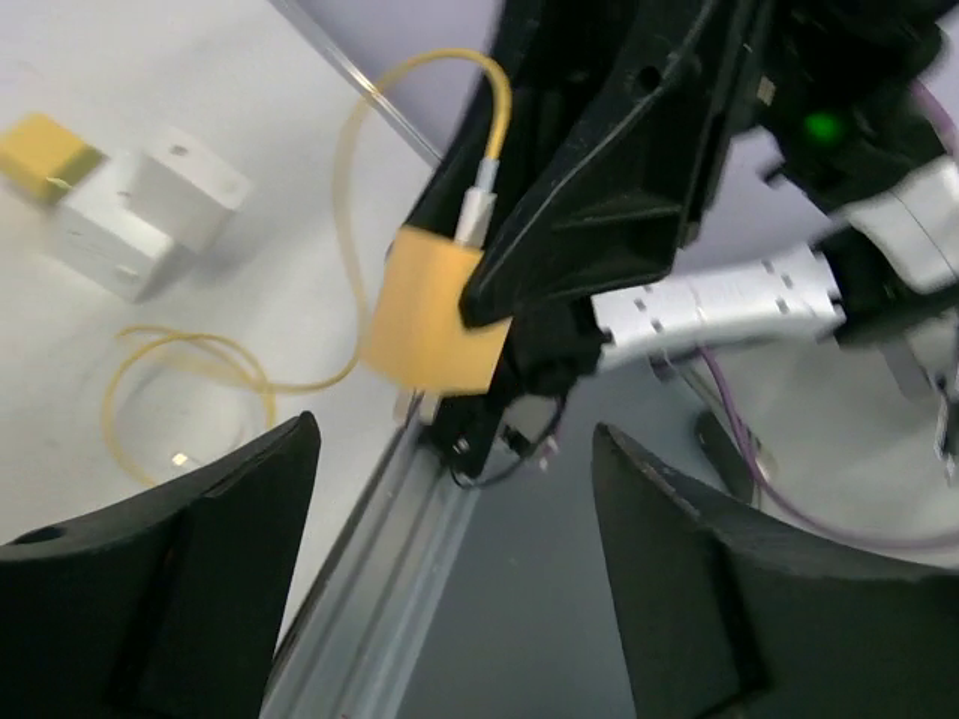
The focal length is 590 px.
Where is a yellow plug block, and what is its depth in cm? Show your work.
Position in the image: (421, 345)
Edge pixels: (422, 389), (461, 246)
Size in pixels = √((461 − 422)² + (389 − 246)²) = 148 px
Actual size ≈ 4.0 cm
Distance from the camera = focal length × actual size ÷ size in pixels = 590 × 4.0 ÷ 148 = 15.9 cm
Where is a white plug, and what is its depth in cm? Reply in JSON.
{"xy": [185, 190], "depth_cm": 32.9}
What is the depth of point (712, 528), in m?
0.08
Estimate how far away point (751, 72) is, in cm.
17.0
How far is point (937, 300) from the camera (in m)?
0.42
